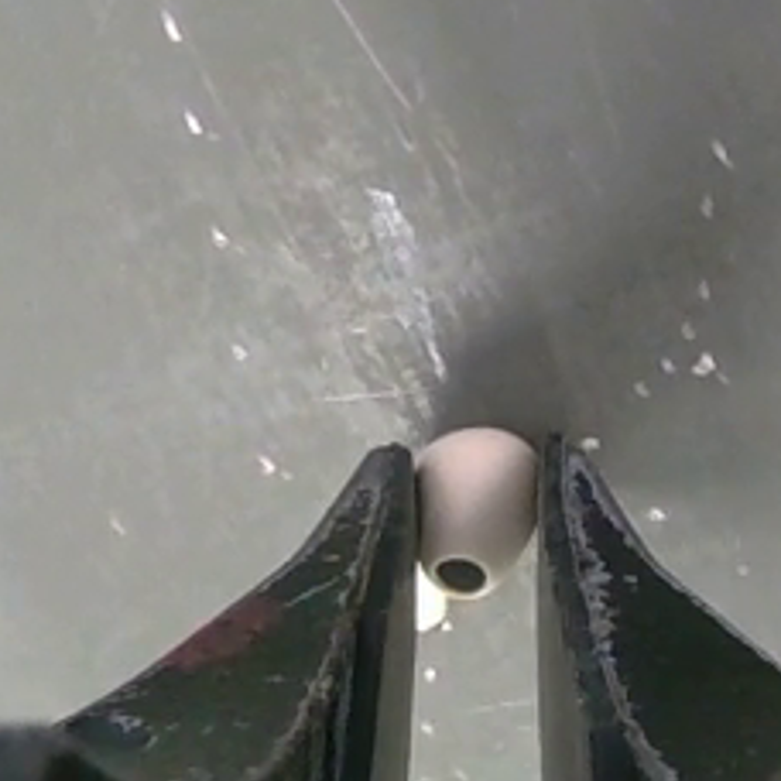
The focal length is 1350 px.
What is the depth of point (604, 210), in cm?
14.1
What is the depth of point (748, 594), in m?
0.154
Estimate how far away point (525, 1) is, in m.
0.135
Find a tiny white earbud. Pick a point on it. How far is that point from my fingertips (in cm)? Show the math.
Where the fingertips would meet: at (483, 481), depth ≈ 14.9 cm
Tiny white earbud: at (474, 474), depth ≈ 14.6 cm
Ahead = object depth - fingertip depth = 14.6 - 14.9 = -0.3 cm
Right of the fingertips ≈ -0.1 cm
Down from the fingertips ≈ -0.1 cm
Straight-line distance = √(ahead² + right² + down²) = √((-0.3)² + (-0.1)² + (-0.1)²) = 0.3 cm
